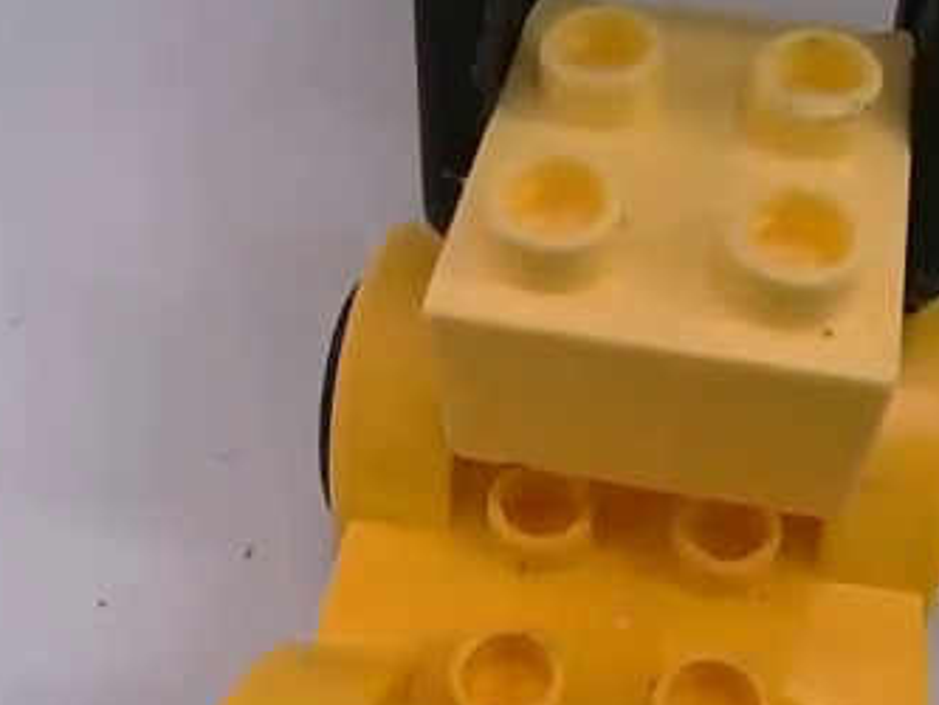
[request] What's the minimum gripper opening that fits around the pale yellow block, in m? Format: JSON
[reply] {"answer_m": 0.032}
